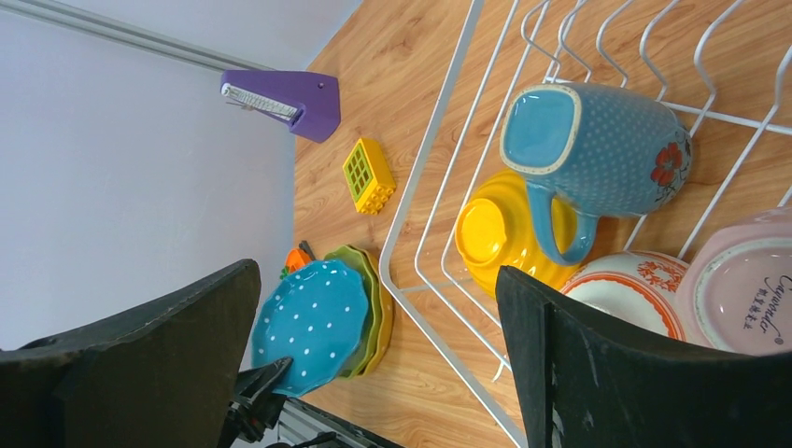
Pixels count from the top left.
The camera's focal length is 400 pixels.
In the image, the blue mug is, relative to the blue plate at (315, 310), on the right.
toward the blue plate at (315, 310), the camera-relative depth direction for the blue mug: farther
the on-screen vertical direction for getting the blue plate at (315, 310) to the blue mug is up
